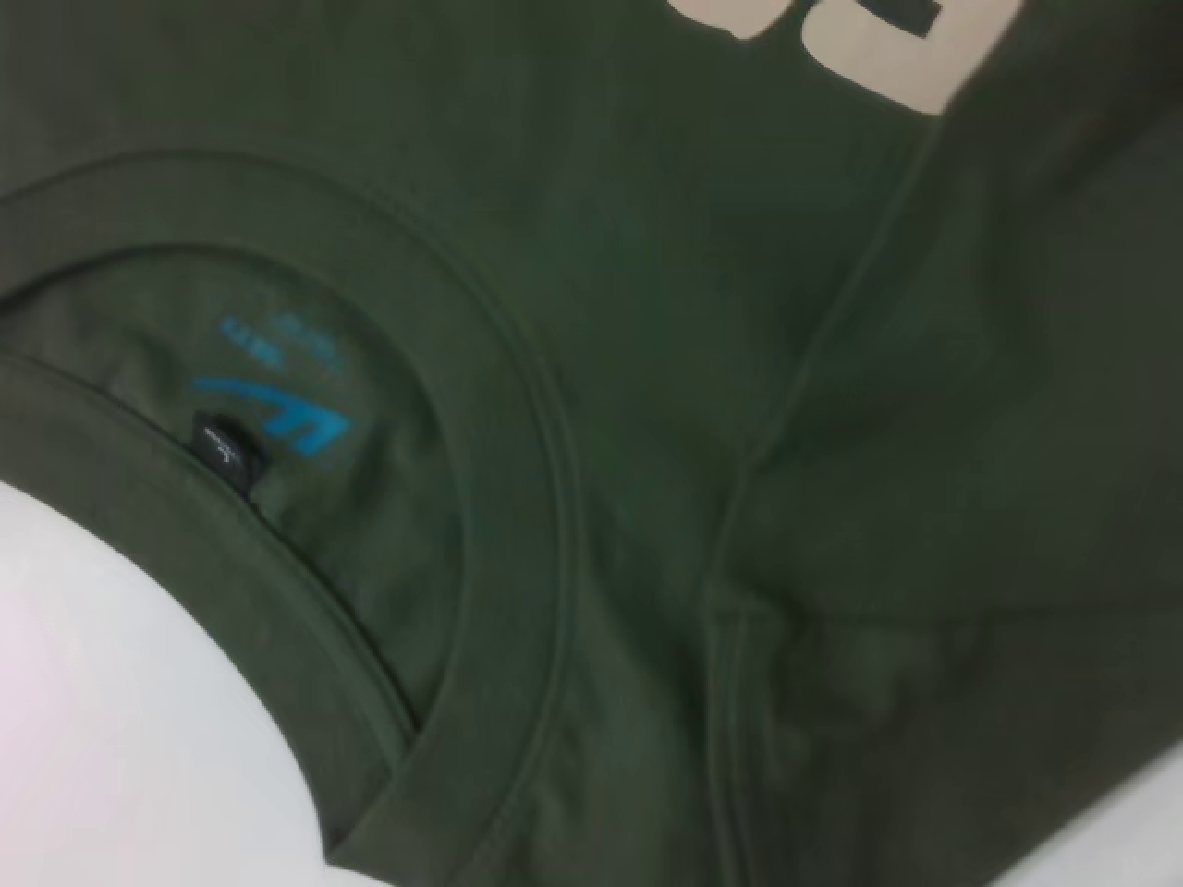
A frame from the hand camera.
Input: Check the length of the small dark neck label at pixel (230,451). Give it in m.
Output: 0.020 meters
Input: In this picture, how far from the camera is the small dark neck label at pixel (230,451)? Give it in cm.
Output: 24.0 centimeters
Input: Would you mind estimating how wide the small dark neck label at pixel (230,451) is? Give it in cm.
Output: 1.1 centimeters
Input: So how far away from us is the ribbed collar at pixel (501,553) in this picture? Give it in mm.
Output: 229 millimeters
